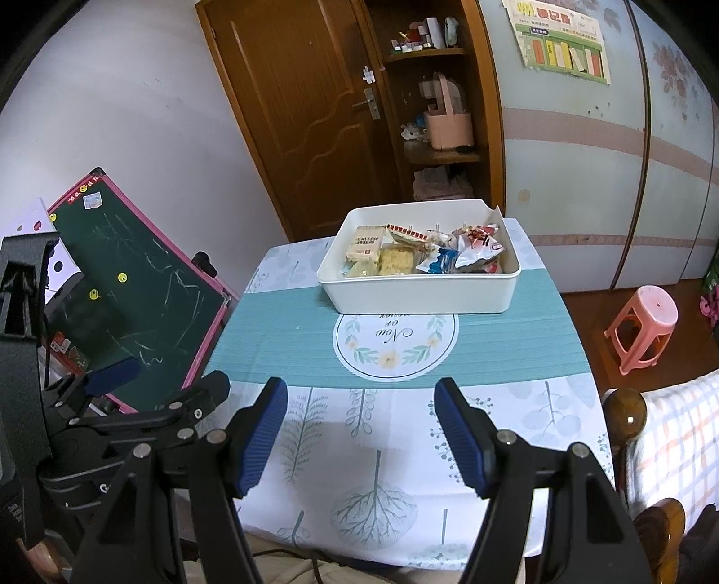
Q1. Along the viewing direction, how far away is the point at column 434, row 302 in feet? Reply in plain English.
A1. Close to 1.3 feet.

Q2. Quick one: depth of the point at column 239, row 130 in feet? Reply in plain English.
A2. 4.3 feet or so.

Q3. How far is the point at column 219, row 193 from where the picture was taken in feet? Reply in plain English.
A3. The camera is 4.0 feet from the point at column 219, row 193.

